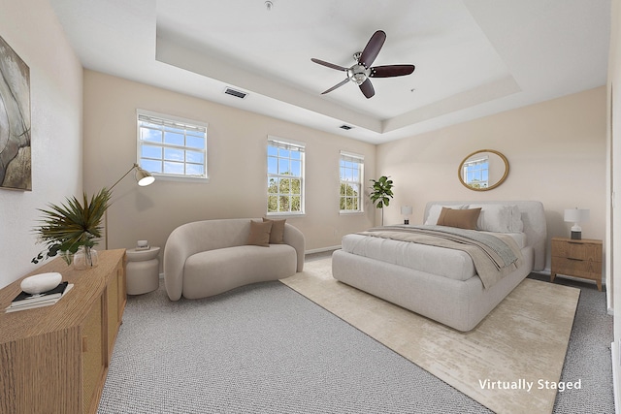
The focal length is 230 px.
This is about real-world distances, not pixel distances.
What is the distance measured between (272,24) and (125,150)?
7.96 feet

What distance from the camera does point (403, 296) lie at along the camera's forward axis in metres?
2.28

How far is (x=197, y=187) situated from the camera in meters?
3.57

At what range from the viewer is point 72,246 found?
1437 mm

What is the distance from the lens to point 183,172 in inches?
137

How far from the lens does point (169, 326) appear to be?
202cm

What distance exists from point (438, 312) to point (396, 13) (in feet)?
9.43

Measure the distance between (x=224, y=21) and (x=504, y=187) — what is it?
4850 mm

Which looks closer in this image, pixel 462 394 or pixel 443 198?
pixel 462 394

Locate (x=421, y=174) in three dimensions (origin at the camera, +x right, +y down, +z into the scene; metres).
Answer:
(2.49, -0.74, 5.19)

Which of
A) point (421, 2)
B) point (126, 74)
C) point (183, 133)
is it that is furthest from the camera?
point (183, 133)

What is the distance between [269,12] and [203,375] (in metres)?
3.13

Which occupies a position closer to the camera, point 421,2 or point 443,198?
point 421,2

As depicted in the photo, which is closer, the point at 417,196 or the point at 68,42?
the point at 68,42

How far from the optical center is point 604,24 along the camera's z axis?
2.04 m

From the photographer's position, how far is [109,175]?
2957mm

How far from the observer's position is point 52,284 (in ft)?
3.76

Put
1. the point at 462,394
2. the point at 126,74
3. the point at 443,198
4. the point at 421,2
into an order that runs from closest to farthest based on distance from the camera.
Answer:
the point at 462,394 < the point at 421,2 < the point at 126,74 < the point at 443,198

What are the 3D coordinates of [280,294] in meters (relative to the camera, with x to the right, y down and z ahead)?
(-0.35, 1.04, 2.74)

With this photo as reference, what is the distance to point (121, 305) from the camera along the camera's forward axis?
6.62ft

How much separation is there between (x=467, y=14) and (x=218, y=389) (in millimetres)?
3763

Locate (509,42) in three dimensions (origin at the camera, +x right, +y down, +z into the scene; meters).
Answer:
(2.00, -1.66, 2.32)

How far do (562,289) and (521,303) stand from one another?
0.94 metres
